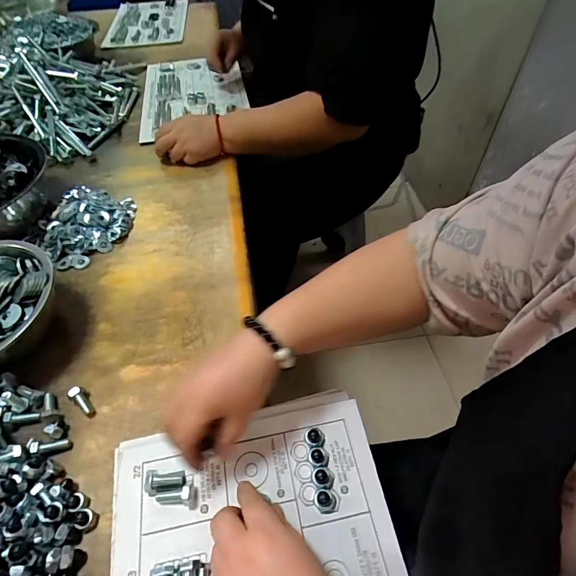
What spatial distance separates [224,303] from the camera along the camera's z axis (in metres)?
0.486

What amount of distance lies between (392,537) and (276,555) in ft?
0.355

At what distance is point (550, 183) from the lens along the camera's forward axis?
0.704 feet

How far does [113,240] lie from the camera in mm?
558

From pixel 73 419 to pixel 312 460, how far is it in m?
0.250

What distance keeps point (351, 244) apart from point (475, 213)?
0.936 metres

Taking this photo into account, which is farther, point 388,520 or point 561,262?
point 388,520

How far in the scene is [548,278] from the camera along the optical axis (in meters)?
0.212

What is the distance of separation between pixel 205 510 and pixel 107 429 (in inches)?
5.38

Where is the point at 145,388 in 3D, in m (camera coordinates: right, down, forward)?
(-0.154, 0.108, 0.414)

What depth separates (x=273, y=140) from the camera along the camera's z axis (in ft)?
2.187

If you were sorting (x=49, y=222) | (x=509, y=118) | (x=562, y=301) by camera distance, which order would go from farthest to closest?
(x=509, y=118) > (x=49, y=222) > (x=562, y=301)

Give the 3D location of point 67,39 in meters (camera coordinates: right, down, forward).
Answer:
(-0.518, -0.583, 0.900)

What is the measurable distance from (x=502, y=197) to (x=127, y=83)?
0.910m

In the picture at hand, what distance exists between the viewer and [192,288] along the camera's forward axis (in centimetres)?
50.5

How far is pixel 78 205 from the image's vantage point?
58.3 centimetres

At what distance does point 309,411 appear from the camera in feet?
1.217

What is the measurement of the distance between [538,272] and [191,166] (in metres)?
0.599

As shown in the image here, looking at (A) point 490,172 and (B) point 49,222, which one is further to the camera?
(A) point 490,172

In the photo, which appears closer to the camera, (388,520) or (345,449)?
(388,520)

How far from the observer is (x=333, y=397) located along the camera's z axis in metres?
0.381

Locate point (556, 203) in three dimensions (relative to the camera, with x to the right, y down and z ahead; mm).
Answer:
(147, -46, 210)

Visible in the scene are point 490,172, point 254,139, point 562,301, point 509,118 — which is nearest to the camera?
point 562,301
